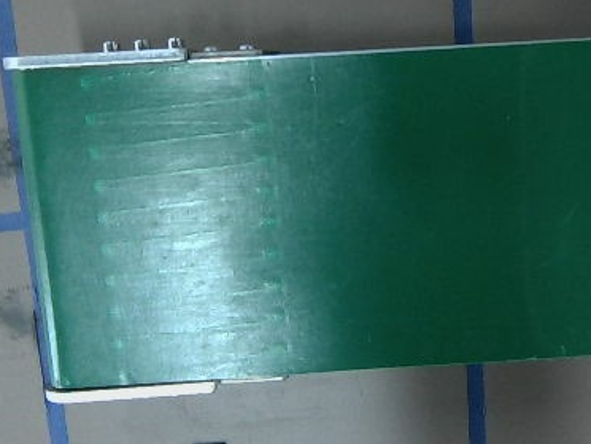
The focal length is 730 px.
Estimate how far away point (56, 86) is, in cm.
32.6
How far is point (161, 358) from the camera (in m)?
0.345
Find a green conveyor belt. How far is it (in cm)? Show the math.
Pixel: (288, 214)
Opposite edges: (453, 48), (470, 362)
Span in the image = sqrt((470 - 453)^2 + (362 - 48)^2) = 314 px
True span ≈ 14.8 cm
Distance from the camera = focal length * true span / span in the image = 730 * 14.8 / 314 = 34.4 cm
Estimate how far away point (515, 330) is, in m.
0.349
